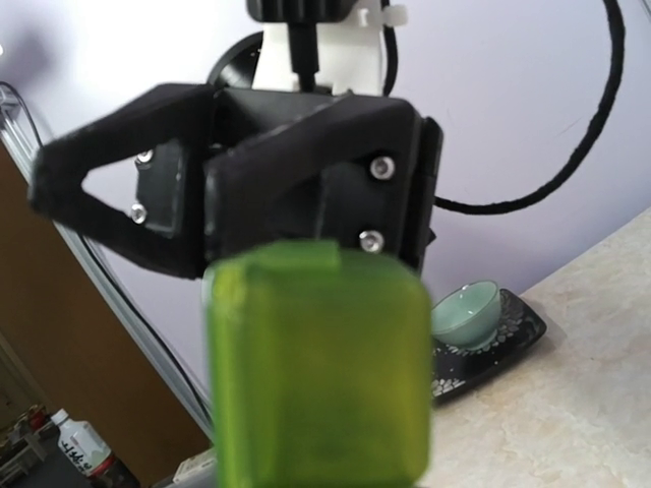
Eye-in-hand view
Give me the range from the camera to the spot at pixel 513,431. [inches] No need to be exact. 20 in
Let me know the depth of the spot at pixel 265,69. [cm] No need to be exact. 19 cm
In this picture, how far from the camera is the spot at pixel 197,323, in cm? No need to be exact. 85 cm
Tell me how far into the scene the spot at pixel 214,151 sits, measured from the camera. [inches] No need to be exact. 7 in
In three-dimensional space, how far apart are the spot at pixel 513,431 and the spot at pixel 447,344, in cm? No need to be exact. 21 cm
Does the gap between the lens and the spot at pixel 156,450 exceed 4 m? no
